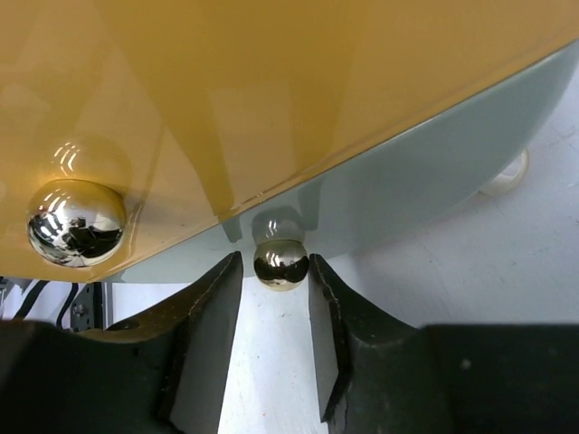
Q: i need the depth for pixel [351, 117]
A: 8 centimetres
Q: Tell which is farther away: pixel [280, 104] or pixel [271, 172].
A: Pixel [271, 172]
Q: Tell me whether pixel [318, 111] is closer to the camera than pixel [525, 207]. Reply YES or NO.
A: YES
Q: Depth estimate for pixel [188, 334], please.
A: 7 centimetres
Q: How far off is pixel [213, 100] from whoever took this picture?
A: 7 centimetres
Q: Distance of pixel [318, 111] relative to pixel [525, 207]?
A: 11 centimetres
